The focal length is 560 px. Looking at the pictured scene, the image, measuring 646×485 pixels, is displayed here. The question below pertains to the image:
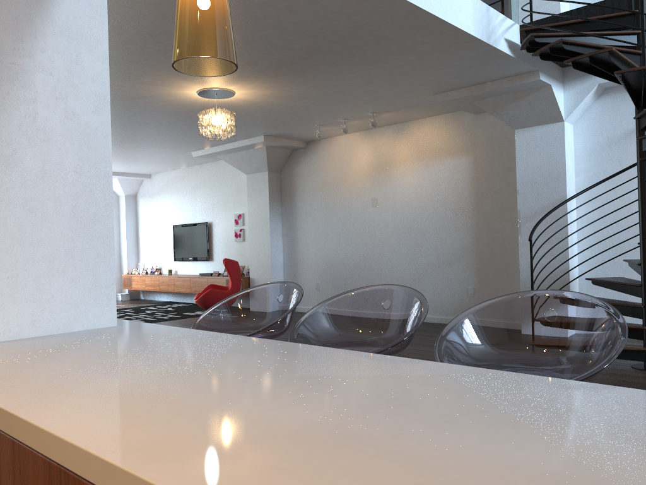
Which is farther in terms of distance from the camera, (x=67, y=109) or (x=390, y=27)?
(x=390, y=27)

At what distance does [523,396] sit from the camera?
115cm

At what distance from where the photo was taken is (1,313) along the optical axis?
6.90ft

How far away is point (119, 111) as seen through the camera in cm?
723

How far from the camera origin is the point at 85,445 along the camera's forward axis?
3.08ft

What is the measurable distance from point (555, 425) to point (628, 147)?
6.40m

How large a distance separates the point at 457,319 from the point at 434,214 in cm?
644

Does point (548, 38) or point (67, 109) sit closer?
point (67, 109)

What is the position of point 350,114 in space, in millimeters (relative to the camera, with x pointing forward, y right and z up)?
(7821, 384, 1786)

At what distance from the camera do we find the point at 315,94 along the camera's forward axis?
671 cm

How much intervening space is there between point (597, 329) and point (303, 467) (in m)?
1.15

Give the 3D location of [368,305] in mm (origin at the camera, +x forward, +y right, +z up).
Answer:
(2259, 185, -256)

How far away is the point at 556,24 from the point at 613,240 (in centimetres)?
269

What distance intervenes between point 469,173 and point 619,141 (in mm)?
1918

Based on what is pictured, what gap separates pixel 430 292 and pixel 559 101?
3.15m

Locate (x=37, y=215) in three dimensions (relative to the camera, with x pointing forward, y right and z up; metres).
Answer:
(2.21, -1.13, 0.11)

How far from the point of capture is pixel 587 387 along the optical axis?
1.20 metres

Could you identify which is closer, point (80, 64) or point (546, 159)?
point (80, 64)

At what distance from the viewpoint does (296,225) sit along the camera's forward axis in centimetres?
1005

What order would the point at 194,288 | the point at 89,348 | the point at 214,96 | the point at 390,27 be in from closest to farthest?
the point at 89,348 → the point at 390,27 → the point at 214,96 → the point at 194,288

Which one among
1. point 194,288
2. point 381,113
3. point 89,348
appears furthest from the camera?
point 194,288

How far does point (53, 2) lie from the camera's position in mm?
2277

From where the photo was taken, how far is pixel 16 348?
6.31 ft
